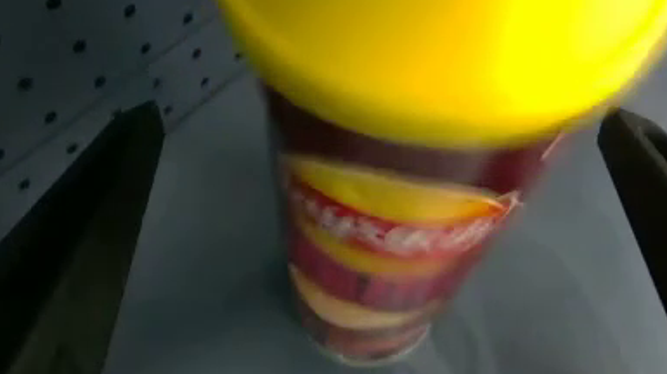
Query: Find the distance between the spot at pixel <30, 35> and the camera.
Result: 20.7 cm
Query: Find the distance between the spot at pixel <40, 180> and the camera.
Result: 26.6 cm
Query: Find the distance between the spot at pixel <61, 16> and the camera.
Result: 21.2 cm
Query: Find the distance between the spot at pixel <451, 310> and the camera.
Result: 26.2 cm
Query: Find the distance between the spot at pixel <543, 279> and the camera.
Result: 26.8 cm
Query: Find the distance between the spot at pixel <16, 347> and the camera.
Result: 7.1 cm
